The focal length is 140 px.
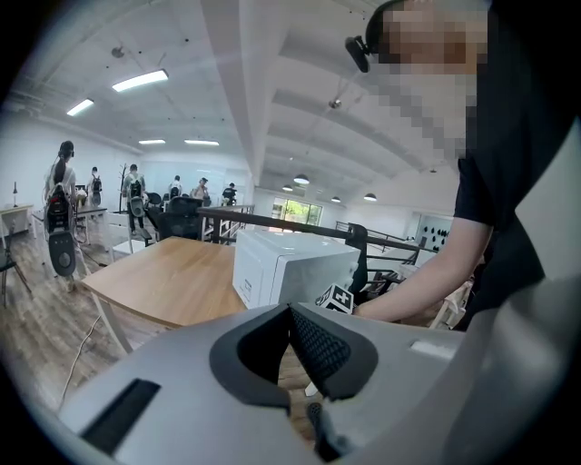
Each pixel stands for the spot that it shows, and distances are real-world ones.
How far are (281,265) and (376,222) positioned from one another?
6124 mm

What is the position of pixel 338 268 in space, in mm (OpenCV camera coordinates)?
(175, 124, 470)

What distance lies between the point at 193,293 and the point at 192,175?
5528 millimetres

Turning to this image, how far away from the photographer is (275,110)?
2.75 m

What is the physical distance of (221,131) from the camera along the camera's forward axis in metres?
3.68

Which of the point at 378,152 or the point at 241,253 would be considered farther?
the point at 378,152

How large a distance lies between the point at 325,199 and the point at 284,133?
3050mm

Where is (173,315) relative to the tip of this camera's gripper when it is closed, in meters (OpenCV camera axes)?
(-0.373, 0.205, 0.209)

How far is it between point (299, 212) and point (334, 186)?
188.3 centimetres

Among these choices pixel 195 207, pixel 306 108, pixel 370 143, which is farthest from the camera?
pixel 370 143

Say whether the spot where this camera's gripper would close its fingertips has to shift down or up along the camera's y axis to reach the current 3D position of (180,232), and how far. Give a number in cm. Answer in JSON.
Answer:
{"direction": "up", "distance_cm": 7.0}

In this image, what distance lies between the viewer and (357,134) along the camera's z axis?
307.1 centimetres

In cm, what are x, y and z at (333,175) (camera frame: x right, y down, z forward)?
(189.4, -249.7, 547.2)

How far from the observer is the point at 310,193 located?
564.3cm

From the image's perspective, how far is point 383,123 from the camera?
7.658 ft

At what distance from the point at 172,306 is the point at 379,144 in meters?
5.01

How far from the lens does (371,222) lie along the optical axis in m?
5.30

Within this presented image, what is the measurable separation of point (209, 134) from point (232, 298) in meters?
5.70

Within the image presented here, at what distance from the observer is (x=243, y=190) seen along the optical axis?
16.982 ft

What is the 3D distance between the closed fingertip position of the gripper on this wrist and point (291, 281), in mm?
220

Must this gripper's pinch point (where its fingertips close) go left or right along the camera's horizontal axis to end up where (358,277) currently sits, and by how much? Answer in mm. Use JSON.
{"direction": "right", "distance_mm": 669}

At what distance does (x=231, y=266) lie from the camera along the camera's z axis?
732 millimetres

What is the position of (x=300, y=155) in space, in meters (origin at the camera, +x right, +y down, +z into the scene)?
(0.437, -2.958, 4.767)

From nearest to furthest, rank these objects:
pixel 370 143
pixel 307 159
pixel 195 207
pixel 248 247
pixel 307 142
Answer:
pixel 248 247 → pixel 195 207 → pixel 370 143 → pixel 307 142 → pixel 307 159

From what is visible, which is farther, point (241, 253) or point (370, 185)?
point (370, 185)

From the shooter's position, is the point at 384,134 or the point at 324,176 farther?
the point at 324,176

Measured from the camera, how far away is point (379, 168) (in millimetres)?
4423
